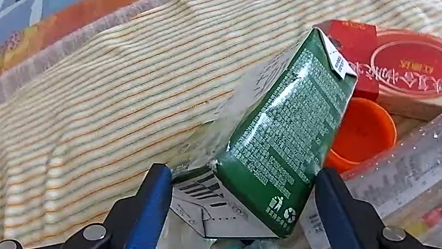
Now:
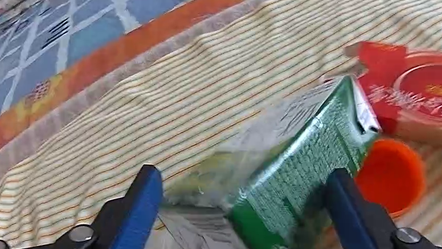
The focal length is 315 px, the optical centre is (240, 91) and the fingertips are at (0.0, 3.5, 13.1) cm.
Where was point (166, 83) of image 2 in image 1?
[146, 37]
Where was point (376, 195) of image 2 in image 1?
[353, 149]
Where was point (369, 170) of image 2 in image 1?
[347, 123]
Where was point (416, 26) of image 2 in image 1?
[393, 7]
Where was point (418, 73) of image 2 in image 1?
[394, 49]
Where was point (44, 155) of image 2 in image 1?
[16, 103]
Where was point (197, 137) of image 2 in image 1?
[175, 89]
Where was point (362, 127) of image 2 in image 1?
[339, 75]
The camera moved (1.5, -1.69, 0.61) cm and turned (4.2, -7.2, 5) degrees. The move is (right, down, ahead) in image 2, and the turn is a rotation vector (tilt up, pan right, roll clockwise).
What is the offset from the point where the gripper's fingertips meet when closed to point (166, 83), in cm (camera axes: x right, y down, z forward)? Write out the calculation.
Same point in image 1: (146, 37)
Lens distortion: too large to triangulate
Estimated depth ≈ 29.9 cm
Right of the camera = (x - centre x) × depth / focal length = (166 - 240) × 29.9 / 315 = -7.0 cm
Down from the camera = (y - centre y) × depth / focal length = (83 - 91) × 29.9 / 315 = -0.8 cm
Offset = (right, down, depth) - fingertips = (-7.0, -0.8, 29.9) - (0.0, 3.5, 13.1) = (-7.0, -4.3, 16.8) cm
Between the fingers? no
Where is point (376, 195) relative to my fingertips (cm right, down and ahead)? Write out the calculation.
Same point in image 1: (353, 149)
Lens distortion: too large to triangulate
Estimated depth ≈ 16.0 cm
Right of the camera ≈ 7.7 cm
Down from the camera ≈ 5.9 cm
Offset = (right, down, depth) - fingertips = (7.7, 5.9, 16.0) - (0.0, 3.5, 13.1) = (7.7, 2.4, 2.9) cm
Between the fingers? no
